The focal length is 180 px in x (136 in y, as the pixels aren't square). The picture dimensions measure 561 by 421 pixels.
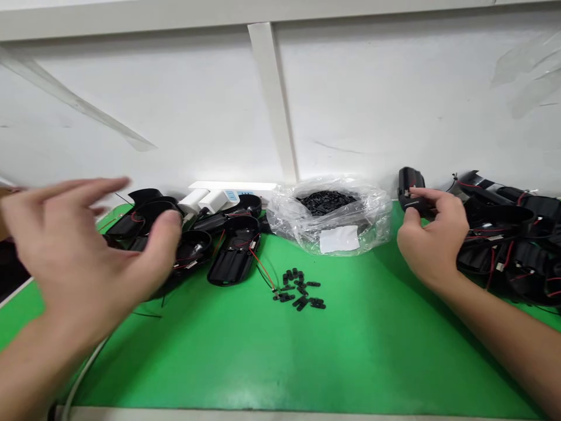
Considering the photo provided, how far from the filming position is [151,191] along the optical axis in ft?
1.40

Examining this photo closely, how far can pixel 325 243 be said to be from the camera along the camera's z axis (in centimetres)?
29.9

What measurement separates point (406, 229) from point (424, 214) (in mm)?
66

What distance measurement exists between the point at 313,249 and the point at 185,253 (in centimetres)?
20.9

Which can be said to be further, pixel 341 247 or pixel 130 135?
pixel 130 135

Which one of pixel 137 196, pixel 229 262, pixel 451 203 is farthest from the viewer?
pixel 137 196

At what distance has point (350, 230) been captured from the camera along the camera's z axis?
298 millimetres

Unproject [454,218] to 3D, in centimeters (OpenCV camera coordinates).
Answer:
(20.3, 1.2, 18.1)

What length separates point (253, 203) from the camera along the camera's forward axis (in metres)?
0.39

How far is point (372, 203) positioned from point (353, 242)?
0.323 ft

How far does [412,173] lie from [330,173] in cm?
15.1

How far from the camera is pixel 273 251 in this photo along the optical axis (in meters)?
0.32

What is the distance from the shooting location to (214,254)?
31.9 centimetres

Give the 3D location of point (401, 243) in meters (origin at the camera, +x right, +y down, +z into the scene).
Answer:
(0.149, 0.054, 0.204)

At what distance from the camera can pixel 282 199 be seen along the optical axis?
329 mm

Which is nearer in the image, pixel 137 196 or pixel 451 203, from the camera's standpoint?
pixel 451 203

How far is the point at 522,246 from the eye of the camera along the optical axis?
222 millimetres

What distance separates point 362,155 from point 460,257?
27.0 centimetres

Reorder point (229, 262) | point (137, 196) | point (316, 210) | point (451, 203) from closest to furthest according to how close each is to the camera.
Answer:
1. point (451, 203)
2. point (229, 262)
3. point (316, 210)
4. point (137, 196)

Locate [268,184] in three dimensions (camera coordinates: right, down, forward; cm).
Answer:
(-2.0, -7.0, 39.0)

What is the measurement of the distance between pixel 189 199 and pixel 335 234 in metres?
0.29

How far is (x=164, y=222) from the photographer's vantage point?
190 mm
